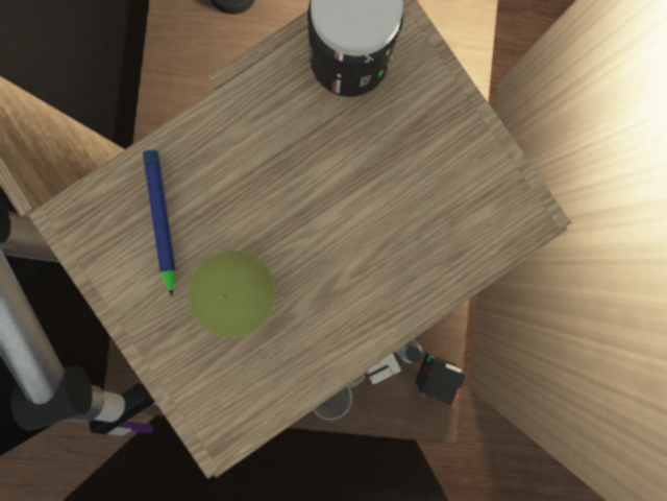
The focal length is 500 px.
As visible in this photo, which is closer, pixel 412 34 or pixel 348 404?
pixel 412 34

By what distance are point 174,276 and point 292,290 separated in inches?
4.48

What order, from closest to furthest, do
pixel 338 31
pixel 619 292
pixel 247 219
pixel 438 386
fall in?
pixel 338 31 → pixel 247 219 → pixel 619 292 → pixel 438 386

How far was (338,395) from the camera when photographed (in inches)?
41.37

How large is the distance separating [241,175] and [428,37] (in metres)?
0.230

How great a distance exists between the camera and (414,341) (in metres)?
0.977

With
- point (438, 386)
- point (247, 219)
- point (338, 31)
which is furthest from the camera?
point (438, 386)

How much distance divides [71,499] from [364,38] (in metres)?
0.989

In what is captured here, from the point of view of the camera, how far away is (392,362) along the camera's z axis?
3.234 feet

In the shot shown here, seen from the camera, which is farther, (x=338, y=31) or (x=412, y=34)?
(x=412, y=34)

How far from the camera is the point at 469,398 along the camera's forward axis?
66.16 inches

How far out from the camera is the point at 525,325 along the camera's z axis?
4.206 ft

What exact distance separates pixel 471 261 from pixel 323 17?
259 millimetres

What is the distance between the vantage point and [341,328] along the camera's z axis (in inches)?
18.96

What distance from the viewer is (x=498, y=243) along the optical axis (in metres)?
0.488

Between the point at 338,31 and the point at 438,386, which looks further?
the point at 438,386

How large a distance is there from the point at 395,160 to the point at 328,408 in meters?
0.693

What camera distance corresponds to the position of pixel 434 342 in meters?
1.063

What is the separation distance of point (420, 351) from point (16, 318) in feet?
2.154

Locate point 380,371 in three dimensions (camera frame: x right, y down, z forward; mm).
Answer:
(94, 238, 985)

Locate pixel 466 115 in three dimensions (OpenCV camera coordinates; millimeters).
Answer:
(131, -133, 491)

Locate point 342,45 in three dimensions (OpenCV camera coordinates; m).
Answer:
(0.007, -0.157, 0.383)

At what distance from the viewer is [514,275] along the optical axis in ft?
4.565
